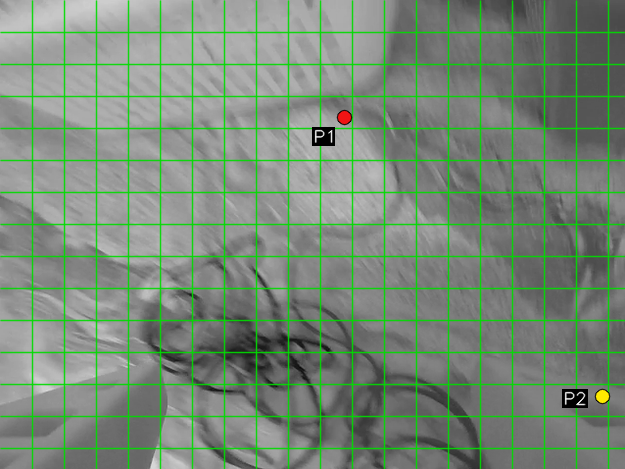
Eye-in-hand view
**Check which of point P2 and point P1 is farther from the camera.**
point P1

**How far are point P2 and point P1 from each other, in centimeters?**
17 centimetres

